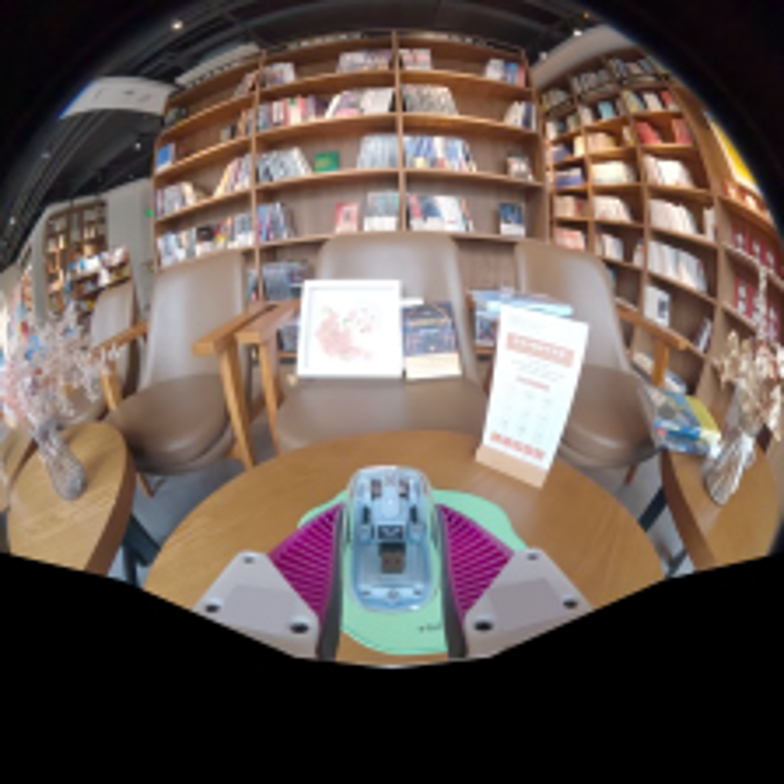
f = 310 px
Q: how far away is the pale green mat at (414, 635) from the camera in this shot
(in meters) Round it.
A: 0.21
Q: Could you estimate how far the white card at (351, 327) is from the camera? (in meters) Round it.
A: 0.86
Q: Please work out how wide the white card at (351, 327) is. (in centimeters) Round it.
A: 29
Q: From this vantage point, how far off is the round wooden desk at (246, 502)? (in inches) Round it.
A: 14
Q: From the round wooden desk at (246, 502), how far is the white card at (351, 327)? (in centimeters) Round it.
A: 61
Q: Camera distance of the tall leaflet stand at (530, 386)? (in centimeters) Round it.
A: 34
